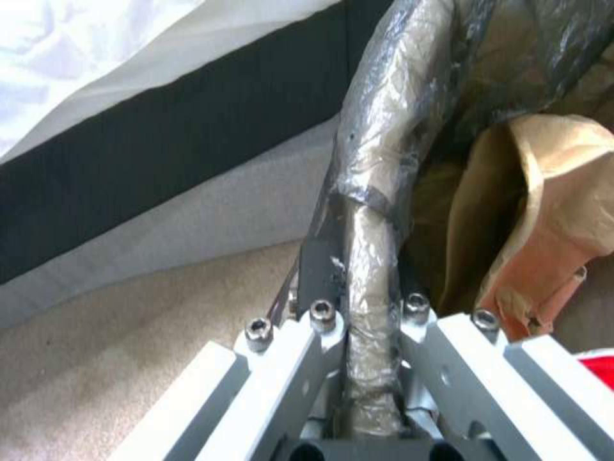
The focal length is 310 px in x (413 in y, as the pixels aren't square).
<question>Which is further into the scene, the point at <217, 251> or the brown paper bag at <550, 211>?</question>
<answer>The point at <217, 251></answer>
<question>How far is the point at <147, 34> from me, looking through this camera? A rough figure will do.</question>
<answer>0.26 metres</answer>
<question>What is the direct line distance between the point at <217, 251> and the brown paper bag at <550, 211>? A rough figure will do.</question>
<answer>0.52 metres</answer>
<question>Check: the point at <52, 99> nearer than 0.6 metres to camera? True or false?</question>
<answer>True</answer>
